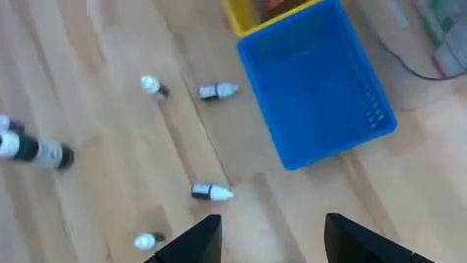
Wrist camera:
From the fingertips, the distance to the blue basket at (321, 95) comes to 0.292 m.
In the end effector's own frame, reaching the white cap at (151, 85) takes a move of 0.129 m left, 0.024 m up and 0.299 m forward.
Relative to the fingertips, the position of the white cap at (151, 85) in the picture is higher.
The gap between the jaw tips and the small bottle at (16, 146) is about 0.365 m.
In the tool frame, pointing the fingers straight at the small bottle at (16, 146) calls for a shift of 0.270 m left and 0.036 m down.
